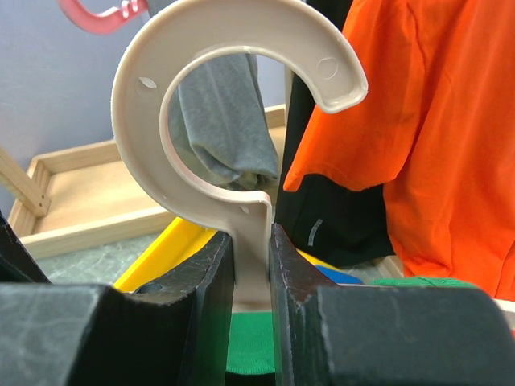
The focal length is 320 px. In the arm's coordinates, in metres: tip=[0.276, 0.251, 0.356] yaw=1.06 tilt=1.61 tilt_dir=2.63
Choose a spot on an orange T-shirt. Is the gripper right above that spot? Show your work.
Orange T-shirt: pixel (430, 134)
Where the gripper would land: (252, 230)
Error right in the image: about 0.160 m
Error up in the image: about 0.167 m
Image right, in the arm's axes = (cos(yaw), sin(yaw)) = (cos(1.06), sin(1.06)) = (0.489, 0.872)
Image up, in the arm's axes = (-sin(yaw), cos(yaw)) = (-0.872, 0.489)
Move = error right * image right + error up * image up = 0.160 * (0.489, 0.872) + 0.167 * (-0.872, 0.489) = (-0.067, 0.221) m
Goal = tip + move = (0.276, 0.251) + (-0.067, 0.221) = (0.209, 0.472) m
Distance to move = sqrt((-0.067)^2 + 0.221^2) = 0.231 m
Lined up (within 0.02 m)? 0.231 >= 0.02, so no
